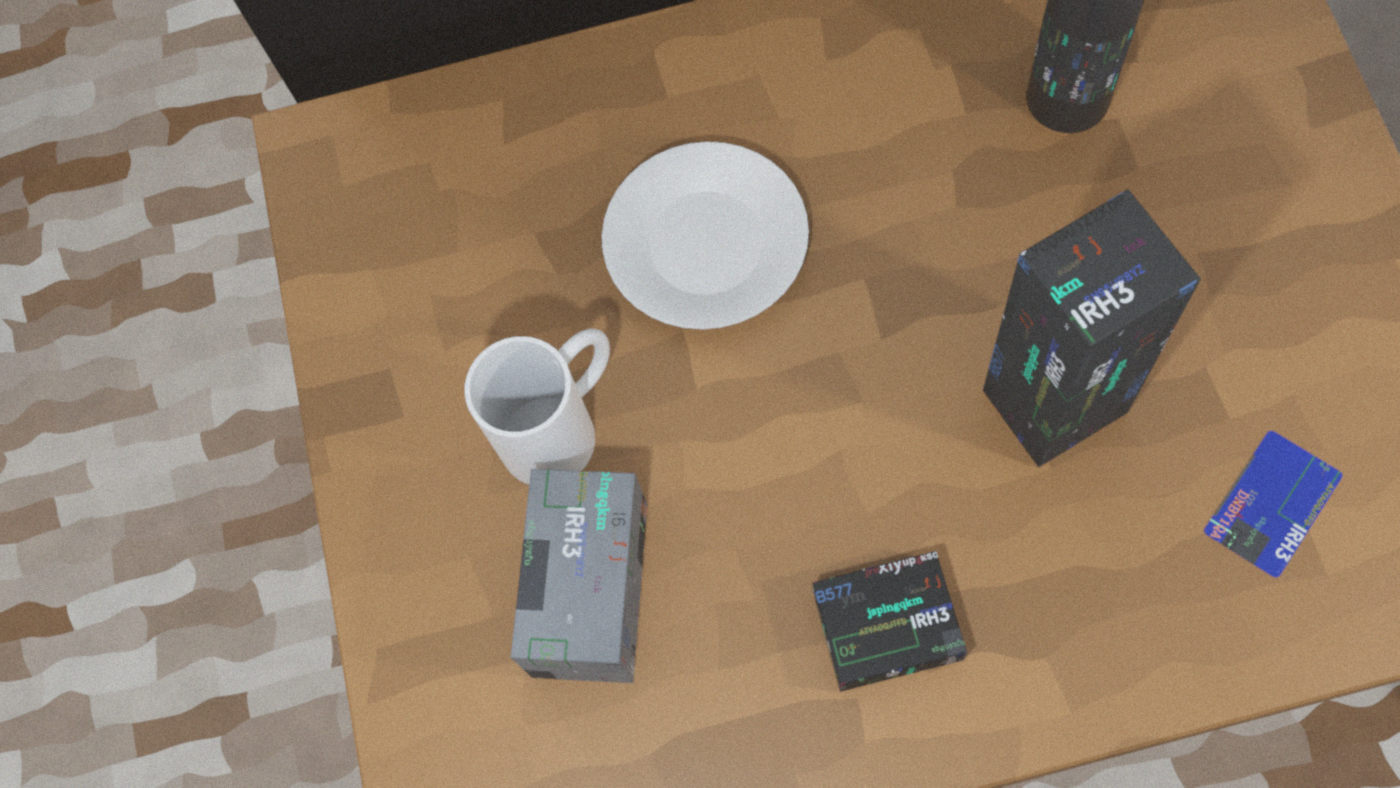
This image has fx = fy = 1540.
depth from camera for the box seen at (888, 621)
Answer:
96.4 centimeters
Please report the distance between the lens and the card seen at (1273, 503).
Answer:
99.7 centimeters
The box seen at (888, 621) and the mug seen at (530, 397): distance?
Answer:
28.7 centimeters
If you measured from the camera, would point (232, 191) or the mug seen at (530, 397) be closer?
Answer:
The mug seen at (530, 397)
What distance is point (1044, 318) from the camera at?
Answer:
85.6 centimeters
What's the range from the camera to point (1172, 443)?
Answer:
101.7 centimeters
